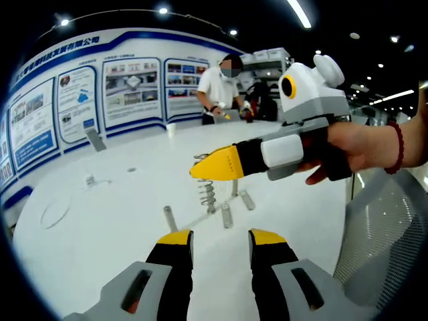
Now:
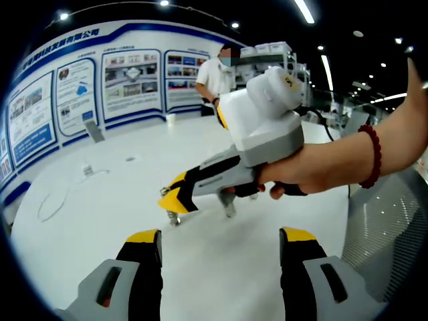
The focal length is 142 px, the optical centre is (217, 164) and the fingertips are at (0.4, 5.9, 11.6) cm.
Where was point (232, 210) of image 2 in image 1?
[230, 222]
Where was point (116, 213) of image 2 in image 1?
[120, 225]
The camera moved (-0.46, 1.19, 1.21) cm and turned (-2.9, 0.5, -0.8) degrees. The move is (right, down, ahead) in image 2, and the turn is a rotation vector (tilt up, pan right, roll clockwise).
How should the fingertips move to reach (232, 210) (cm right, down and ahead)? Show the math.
In image 1: (230, 222)
Lens distortion: small
Without the rotation = (230, 222) rotated by (2.9, -0.5, 0.8) degrees = (228, 214)
Shift in x = 228 − 232 = -4 px, too small to triangulate
Depth ≈ 22.6 cm
Right of the camera ≈ 2.5 cm
Down from the camera ≈ 7.8 cm
Offset = (right, down, depth) − fingertips = (2.5, 7.8, 22.6) − (0.4, 5.9, 11.6) = (2.1, 1.9, 11.0) cm
Between the fingers? no
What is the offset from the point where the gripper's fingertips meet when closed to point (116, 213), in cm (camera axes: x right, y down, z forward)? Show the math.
In image 1: (120, 225)
Lens distortion: too large to triangulate
Depth ≈ 21.1 cm
Right of the camera ≈ -19.5 cm
Down from the camera ≈ 9.6 cm
Offset = (right, down, depth) − fingertips = (-19.5, 9.6, 21.1) − (0.4, 5.9, 11.6) = (-19.9, 3.7, 9.5) cm
Between the fingers? no
